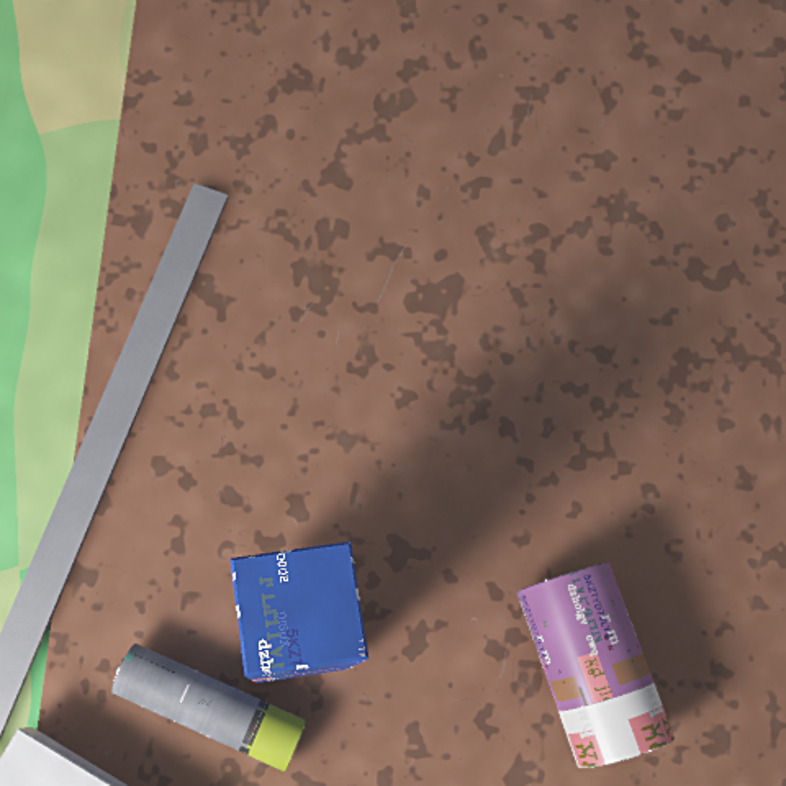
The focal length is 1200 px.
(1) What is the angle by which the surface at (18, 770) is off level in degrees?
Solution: Roughly 0 deg.
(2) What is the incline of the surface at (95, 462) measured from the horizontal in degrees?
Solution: Roughly 0 deg.
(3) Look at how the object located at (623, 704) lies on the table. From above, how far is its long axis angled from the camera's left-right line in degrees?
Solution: Roughly 72 deg.
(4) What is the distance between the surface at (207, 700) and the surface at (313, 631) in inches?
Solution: Roughly 4.2 inches.
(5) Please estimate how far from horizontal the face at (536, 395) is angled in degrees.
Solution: Roughly 0 deg.
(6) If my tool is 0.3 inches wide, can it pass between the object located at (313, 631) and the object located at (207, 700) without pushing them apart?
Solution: No.
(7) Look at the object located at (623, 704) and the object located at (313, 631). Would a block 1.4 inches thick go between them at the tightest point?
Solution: Yes.
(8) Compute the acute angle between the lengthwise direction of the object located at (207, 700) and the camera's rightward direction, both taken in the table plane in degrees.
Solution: Roughly 22 deg.
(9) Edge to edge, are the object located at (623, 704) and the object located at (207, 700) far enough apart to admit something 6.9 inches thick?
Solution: No.
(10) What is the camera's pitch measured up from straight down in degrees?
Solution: Roughly 15 deg.
